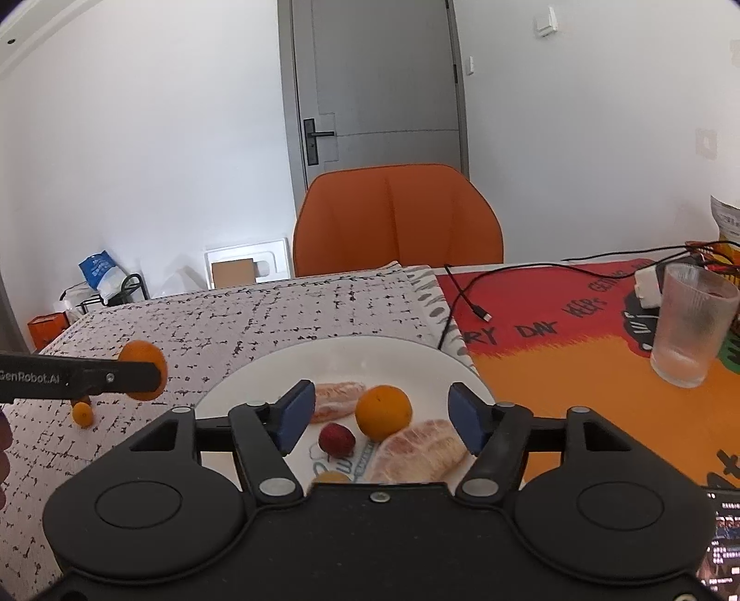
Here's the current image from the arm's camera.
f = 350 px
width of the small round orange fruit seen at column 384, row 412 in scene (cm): 3.7
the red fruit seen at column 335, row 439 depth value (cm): 20.3
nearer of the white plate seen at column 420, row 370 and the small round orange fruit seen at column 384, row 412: small round orange fruit
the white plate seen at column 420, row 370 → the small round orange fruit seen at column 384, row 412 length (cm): 5.5
